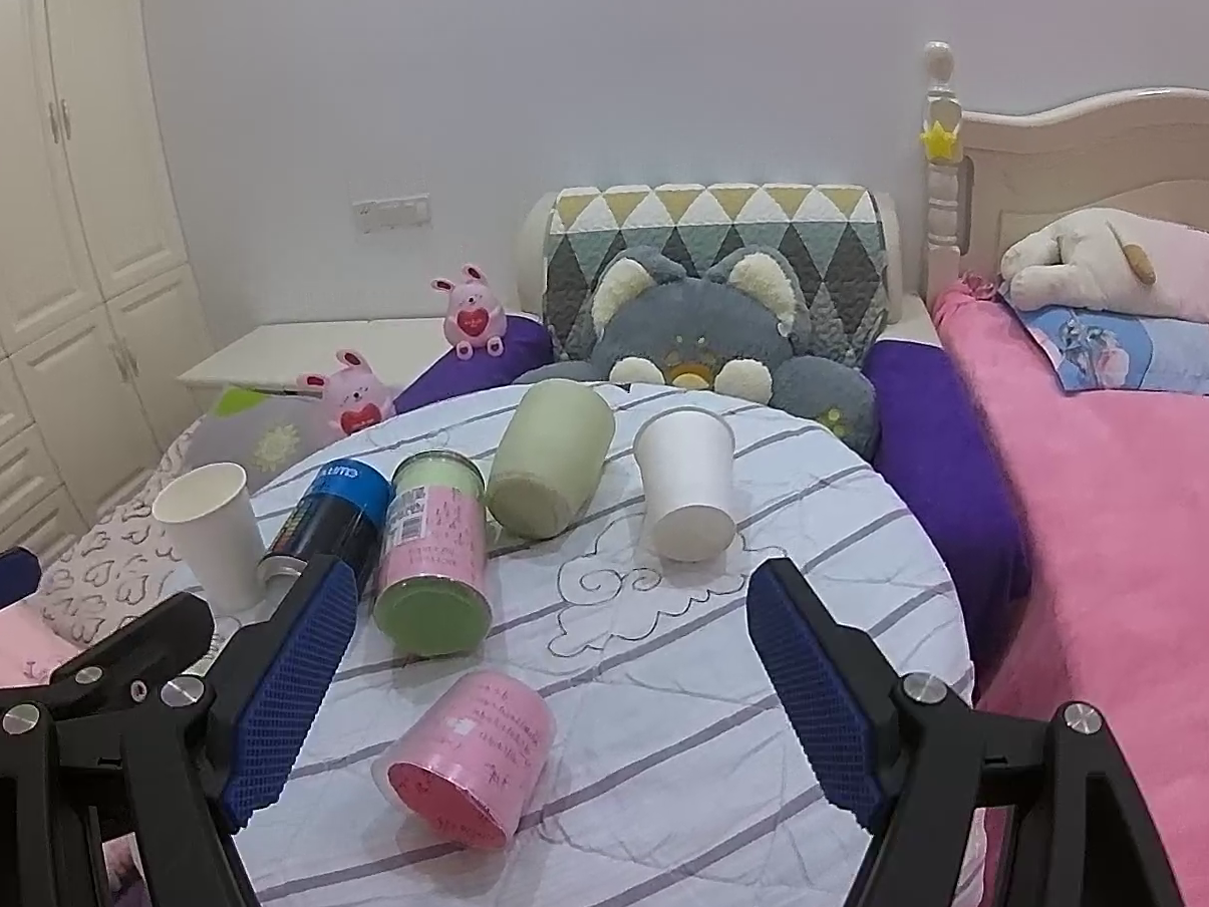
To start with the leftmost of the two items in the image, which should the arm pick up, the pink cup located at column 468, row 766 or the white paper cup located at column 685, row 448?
the pink cup

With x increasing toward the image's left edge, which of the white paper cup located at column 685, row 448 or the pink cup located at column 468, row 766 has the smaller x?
the white paper cup

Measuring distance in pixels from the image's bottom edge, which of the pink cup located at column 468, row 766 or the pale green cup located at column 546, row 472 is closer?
the pink cup

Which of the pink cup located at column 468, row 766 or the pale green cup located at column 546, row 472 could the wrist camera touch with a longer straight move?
the pale green cup

